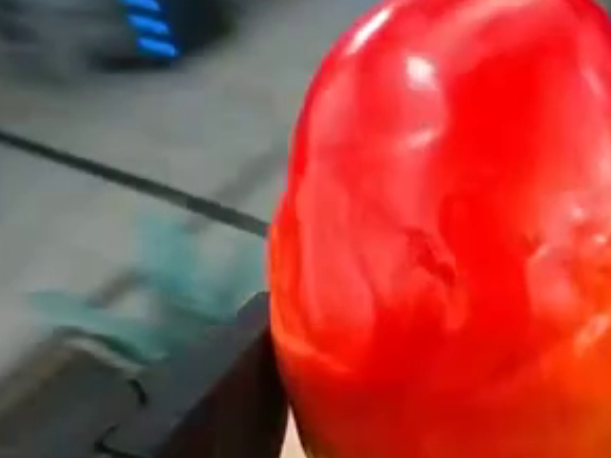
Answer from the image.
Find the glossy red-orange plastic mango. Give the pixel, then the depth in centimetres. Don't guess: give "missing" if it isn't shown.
x=483, y=272, 7.7 cm

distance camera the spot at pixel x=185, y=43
352.9 cm

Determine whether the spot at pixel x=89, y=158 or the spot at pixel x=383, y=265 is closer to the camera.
the spot at pixel x=383, y=265

